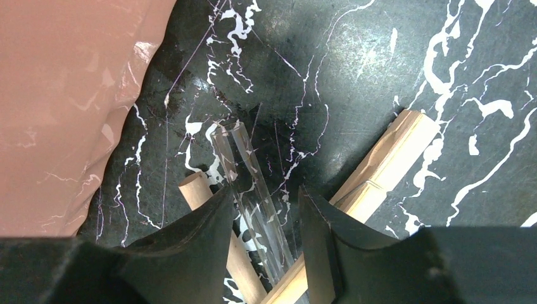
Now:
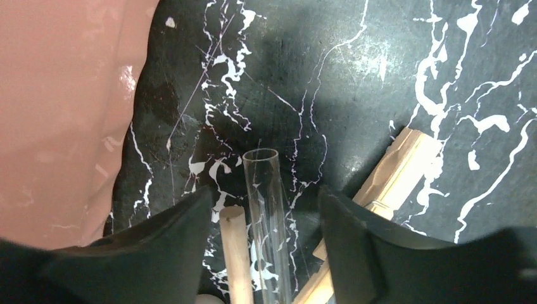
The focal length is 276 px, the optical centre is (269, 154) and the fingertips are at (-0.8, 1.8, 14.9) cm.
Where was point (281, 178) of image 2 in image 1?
[278, 148]
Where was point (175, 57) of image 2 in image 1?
[181, 7]
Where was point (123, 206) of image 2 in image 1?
[114, 162]
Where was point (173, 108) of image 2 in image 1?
[175, 62]
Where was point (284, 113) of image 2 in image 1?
[288, 78]
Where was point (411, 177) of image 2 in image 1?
[405, 159]
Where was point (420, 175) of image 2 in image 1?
[415, 158]
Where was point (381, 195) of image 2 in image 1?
[375, 175]
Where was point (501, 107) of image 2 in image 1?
[508, 92]
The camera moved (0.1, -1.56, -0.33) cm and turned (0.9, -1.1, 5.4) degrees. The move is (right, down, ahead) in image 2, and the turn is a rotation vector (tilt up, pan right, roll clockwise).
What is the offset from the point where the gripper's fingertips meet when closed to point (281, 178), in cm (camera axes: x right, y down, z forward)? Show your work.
Match in image 1: (278, 148)
Lens distortion: small
Without the rotation = (278, 148) rotated by (-0.9, 1.1, -5.4) degrees = (283, 151)
Shift in y = 151 - 178 = -27 px
Pixels from centre = 151 - 154 = -3 px
Depth = (focal length * move down - pixels from centre * move ahead) / shift = (276 * (-1.56) - (-3) * (-0.33)) / (-27) = (-430.56 - 0.99) / (-27) = -431.55 / (-27) = 16.0 cm
Right of the camera = (x - centre x) * depth / focal length = (281 - 269) * 16.0 / 276 = 0.7 cm
Down from the camera = (y - centre y) * depth / focal length = (178 - 154) * 16.0 / 276 = 1.4 cm
Offset = (right, down, depth) - fingertips = (0.7, 1.4, 16.0) - (-0.8, 1.8, 14.9) = (1.5, -0.4, 1.1) cm
Between the fingers? maybe
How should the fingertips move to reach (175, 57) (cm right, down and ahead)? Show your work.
Match in image 1: (181, 7)
Lens distortion: small
Without the rotation = (181, 7) rotated by (-0.9, 1.1, -5.4) degrees = (174, 22)
Shift in y = 22 - 57 = -35 px
Pixels from centre = 22 - 154 = -132 px
Depth = (focal length * move down - pixels from centre * move ahead) / shift = (276 * (-1.56) - (-132) * (-0.33)) / (-35) = (-430.56 - 43.56) / (-35) = -474.12 / (-35) = 13.5 cm
Right of the camera = (x - centre x) * depth / focal length = (175 - 269) * 13.5 / 276 = -4.6 cm
Down from the camera = (y - centre y) * depth / focal length = (57 - 154) * 13.5 / 276 = -4.7 cm
Offset = (right, down, depth) - fingertips = (-4.6, -4.7, 13.5) - (-0.8, 1.8, 14.9) = (-3.8, -6.5, -1.4) cm
Between the fingers? no
